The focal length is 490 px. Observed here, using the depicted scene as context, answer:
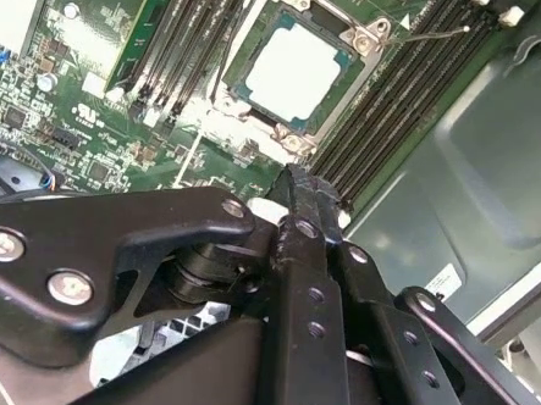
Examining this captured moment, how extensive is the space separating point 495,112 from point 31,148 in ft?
0.91

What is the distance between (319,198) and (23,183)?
0.27 metres

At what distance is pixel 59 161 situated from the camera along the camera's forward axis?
0.32 meters

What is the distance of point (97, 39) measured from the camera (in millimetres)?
276

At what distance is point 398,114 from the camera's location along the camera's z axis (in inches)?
11.55

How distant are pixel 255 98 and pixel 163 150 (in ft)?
0.23

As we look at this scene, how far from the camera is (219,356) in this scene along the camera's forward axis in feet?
0.24

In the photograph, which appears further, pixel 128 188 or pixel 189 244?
pixel 128 188

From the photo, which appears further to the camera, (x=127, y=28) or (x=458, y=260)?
(x=127, y=28)

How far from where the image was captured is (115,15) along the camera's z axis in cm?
26.9

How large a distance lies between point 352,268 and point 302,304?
0.04 meters

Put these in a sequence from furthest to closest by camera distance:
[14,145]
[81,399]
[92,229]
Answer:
1. [14,145]
2. [92,229]
3. [81,399]

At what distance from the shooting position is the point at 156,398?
0.204ft

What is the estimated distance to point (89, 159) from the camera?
313 mm

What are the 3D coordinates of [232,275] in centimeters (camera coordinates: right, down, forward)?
(-0.9, 1.7, 11.1)

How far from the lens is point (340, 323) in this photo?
0.09 meters

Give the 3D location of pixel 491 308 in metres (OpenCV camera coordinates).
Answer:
(0.082, 0.039, 0.178)
